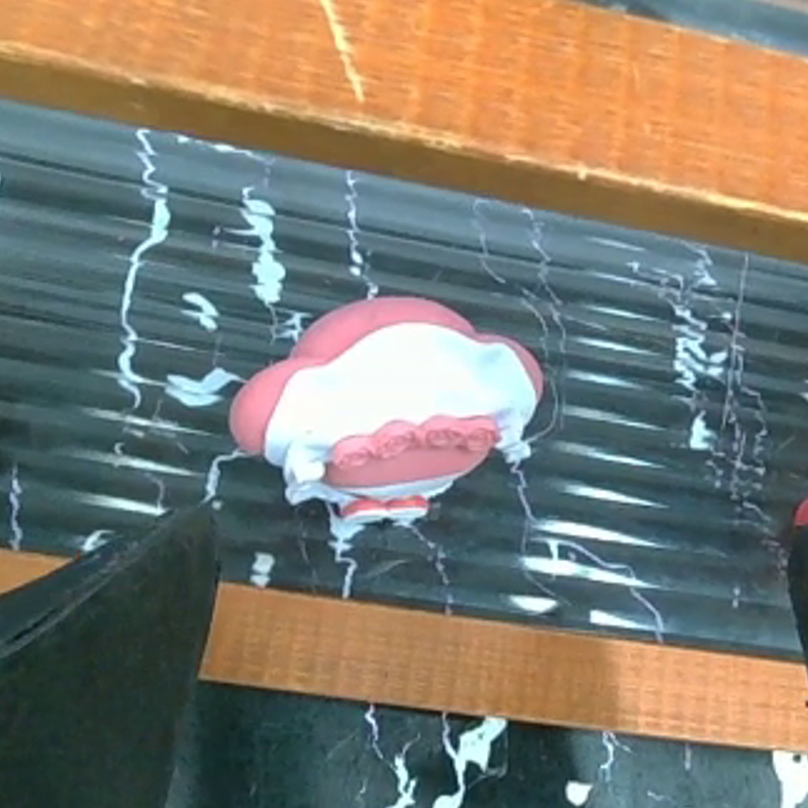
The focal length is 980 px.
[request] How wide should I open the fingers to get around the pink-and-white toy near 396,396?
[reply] about 48 millimeters
